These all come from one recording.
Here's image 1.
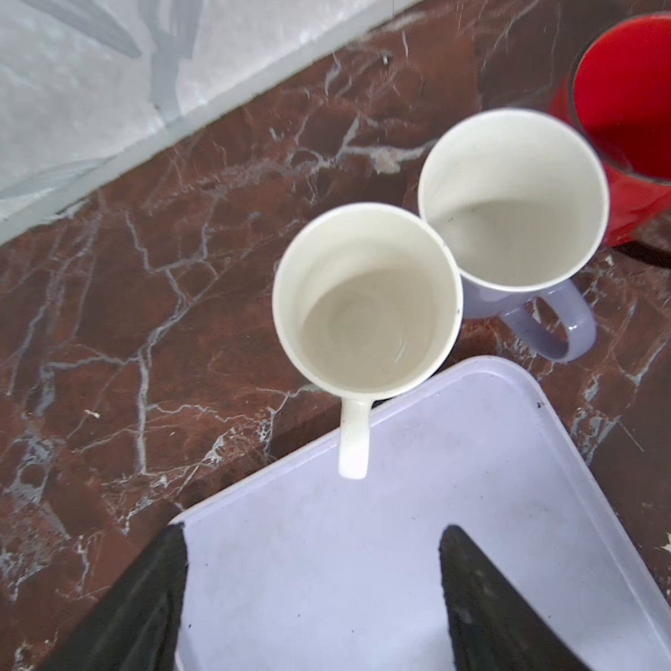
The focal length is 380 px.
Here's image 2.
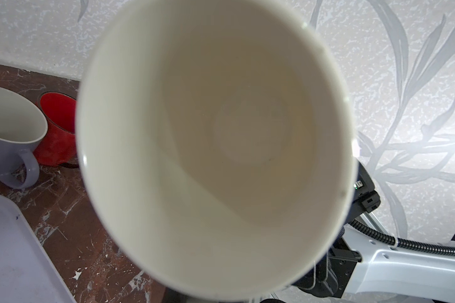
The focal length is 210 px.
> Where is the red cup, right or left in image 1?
right
